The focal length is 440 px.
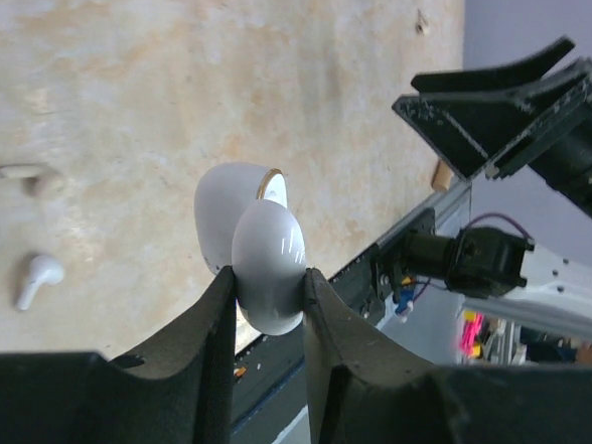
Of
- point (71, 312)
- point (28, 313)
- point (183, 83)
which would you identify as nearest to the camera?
point (28, 313)

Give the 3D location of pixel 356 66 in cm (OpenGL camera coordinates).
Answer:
(6.4, 16.6, -46.9)

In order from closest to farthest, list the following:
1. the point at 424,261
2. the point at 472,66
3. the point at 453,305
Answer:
the point at 424,261, the point at 472,66, the point at 453,305

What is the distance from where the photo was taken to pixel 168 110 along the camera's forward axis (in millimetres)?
285

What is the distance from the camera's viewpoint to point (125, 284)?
0.914ft

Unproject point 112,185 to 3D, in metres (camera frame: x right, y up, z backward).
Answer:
(-0.113, 0.022, -0.260)

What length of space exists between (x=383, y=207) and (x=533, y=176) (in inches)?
15.37

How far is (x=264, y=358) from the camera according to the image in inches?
16.19

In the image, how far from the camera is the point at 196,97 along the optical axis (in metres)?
0.30

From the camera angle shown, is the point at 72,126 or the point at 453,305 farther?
the point at 453,305

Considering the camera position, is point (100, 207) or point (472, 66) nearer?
point (100, 207)

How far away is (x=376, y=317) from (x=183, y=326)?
528 millimetres

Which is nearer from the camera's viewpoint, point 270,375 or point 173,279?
point 173,279

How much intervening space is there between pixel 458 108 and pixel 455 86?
0.08m

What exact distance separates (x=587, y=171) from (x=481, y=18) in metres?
0.53

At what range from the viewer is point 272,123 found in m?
0.37

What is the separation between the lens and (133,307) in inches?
11.26

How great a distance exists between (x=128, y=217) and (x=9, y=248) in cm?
7.1

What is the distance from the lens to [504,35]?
28.75 inches

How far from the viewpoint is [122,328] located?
282 millimetres

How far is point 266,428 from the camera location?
42.2 cm

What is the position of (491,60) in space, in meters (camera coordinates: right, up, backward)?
(0.333, 0.275, -0.757)

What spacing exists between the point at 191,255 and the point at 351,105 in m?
0.26
